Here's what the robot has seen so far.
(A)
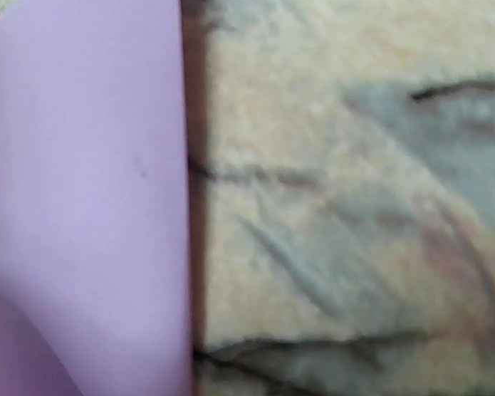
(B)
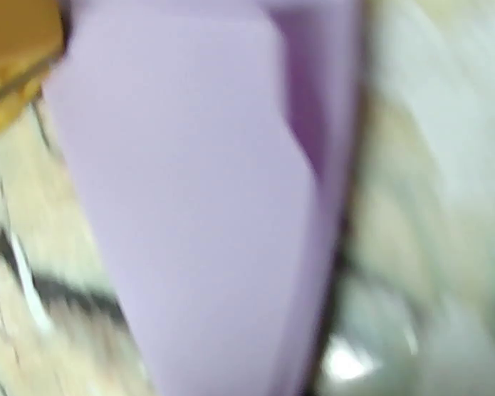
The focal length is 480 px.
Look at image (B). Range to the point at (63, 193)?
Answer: The photo places the point at (63, 193) at a depth of 0.102 m.
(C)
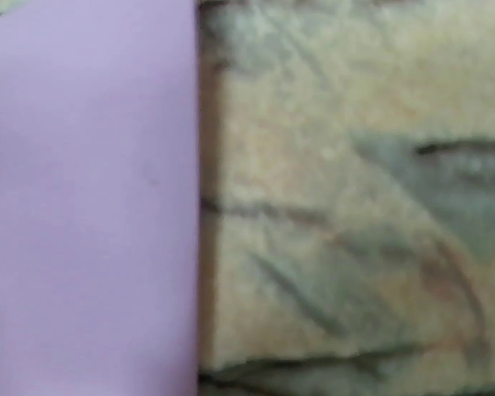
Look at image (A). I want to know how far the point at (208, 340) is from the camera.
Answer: The point at (208, 340) sits 0.081 m from the camera.
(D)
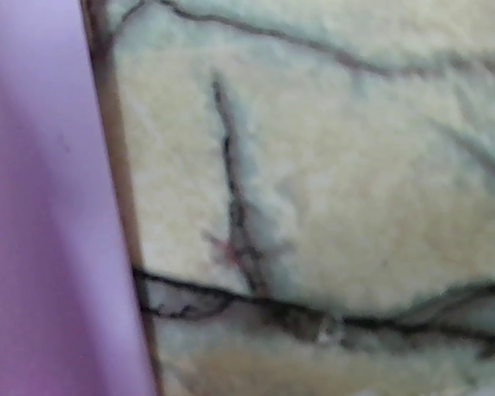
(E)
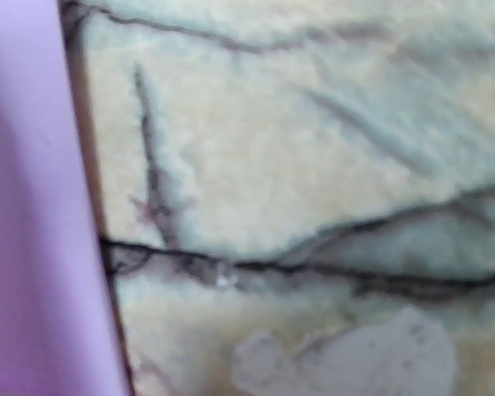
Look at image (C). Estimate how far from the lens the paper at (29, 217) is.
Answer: Measured from the camera, the paper at (29, 217) is 0.094 m away.
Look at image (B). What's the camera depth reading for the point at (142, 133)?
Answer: Relative to the camera, the point at (142, 133) sits at a depth of 0.081 m.
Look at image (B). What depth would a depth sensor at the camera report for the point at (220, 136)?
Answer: Seen from the camera, the point at (220, 136) lies at a depth of 0.070 m.
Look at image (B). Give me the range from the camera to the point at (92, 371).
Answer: The point at (92, 371) lies at roughly 0.103 m from the camera.
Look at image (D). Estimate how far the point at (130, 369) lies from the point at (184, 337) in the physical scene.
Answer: Straight-line distance, the point at (184, 337) to the point at (130, 369): 0.016 m.
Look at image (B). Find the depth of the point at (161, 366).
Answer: Measured from the camera, the point at (161, 366) is 0.084 m away.
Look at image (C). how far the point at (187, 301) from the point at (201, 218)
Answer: Going straight from the point at (187, 301) to the point at (201, 218) covers 0.015 m.
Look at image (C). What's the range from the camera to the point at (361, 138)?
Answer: The estimated depth of the point at (361, 138) from the camera is 0.073 m.
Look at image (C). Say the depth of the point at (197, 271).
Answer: The distance from the camera to the point at (197, 271) is 0.084 m.
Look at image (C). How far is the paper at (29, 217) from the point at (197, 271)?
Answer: A string stretched from the paper at (29, 217) to the point at (197, 271) would measure 0.040 m.
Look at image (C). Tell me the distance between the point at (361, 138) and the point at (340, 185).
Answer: A string stretched from the point at (361, 138) to the point at (340, 185) would measure 0.008 m.
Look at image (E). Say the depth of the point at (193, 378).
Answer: Measured from the camera, the point at (193, 378) is 0.080 m away.
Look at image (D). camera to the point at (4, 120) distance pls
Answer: The estimated depth of the point at (4, 120) from the camera is 0.091 m.
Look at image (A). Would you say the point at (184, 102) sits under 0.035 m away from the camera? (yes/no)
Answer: no
